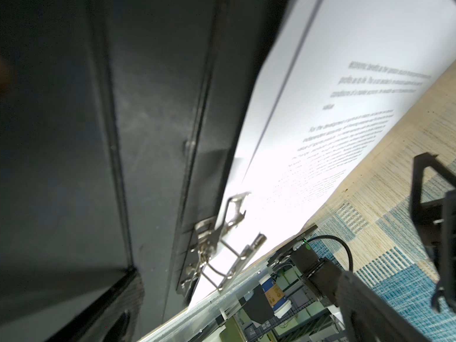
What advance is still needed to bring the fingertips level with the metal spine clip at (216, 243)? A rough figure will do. 34 millimetres.
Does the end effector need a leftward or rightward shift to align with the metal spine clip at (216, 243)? Left.
